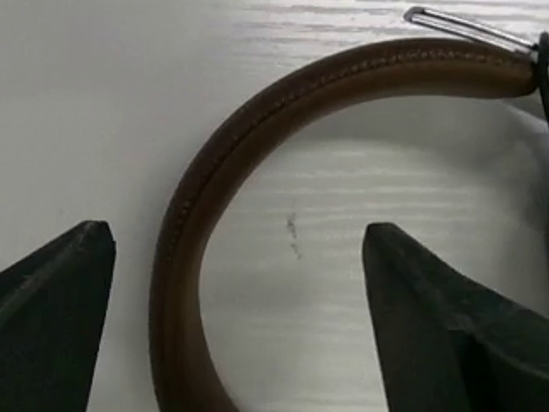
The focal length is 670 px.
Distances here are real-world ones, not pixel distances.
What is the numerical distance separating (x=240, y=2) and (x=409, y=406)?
13.1cm

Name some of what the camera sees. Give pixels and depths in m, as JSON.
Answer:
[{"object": "headband", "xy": [223, 170], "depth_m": 0.169}]

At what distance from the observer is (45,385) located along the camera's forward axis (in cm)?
10.9

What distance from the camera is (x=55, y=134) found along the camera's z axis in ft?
0.636

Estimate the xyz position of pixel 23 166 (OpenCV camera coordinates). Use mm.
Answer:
(-73, -12, 193)

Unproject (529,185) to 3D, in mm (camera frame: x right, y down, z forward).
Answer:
(79, -7, 209)

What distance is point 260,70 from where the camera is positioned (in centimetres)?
19.9

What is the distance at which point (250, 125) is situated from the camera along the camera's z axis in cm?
16.8

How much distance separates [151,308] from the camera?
0.572 feet

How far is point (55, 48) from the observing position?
0.193 m

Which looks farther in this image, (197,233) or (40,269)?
(197,233)

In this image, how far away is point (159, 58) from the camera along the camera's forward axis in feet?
0.644

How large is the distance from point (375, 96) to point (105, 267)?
0.269ft

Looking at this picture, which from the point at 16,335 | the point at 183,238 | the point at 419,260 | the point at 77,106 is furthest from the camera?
the point at 77,106

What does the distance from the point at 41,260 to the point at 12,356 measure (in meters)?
0.024

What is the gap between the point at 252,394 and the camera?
20.2cm

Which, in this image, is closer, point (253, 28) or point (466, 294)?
point (466, 294)

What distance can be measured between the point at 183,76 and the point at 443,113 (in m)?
0.080
